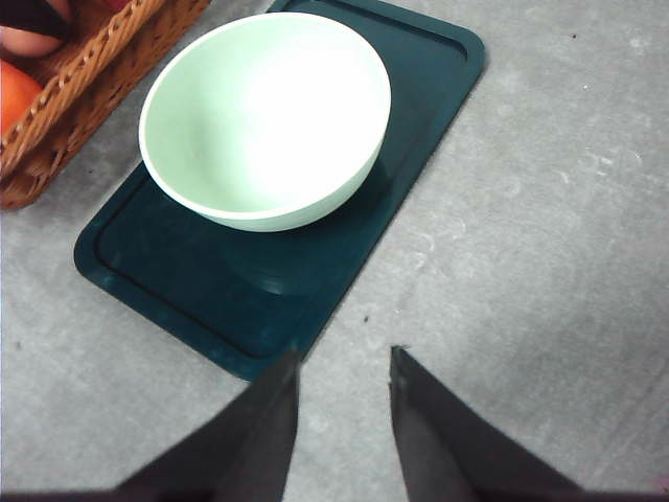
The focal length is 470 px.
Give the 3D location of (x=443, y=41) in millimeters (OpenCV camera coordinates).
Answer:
(69, -143, 326)

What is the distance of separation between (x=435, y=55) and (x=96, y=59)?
21.4 cm

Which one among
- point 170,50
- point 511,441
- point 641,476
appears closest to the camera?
point 511,441

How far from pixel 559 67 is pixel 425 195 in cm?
12.9

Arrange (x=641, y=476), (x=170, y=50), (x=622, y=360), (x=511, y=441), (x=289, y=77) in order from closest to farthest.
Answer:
1. (x=511, y=441)
2. (x=641, y=476)
3. (x=622, y=360)
4. (x=289, y=77)
5. (x=170, y=50)

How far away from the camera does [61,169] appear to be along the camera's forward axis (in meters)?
0.324

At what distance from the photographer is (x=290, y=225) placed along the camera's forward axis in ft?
0.815

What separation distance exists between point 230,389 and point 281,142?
15.3cm

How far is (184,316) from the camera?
26.7cm

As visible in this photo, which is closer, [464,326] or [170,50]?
[464,326]

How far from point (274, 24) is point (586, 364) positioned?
9.92 inches

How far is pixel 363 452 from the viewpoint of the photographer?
235 millimetres

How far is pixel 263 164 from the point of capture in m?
0.298

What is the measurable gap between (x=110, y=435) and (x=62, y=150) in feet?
0.604

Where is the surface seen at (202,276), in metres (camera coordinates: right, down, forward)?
(-0.083, 0.016, 0.279)

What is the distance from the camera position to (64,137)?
0.306 meters

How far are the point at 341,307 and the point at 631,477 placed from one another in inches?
6.29

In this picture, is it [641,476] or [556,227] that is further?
[556,227]

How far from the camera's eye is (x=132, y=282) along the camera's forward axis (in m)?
0.278

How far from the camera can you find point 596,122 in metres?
0.293

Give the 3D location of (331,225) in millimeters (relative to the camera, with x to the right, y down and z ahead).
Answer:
(-7, -15, 283)

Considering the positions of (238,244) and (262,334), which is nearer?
(262,334)

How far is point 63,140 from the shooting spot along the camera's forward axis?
307 millimetres
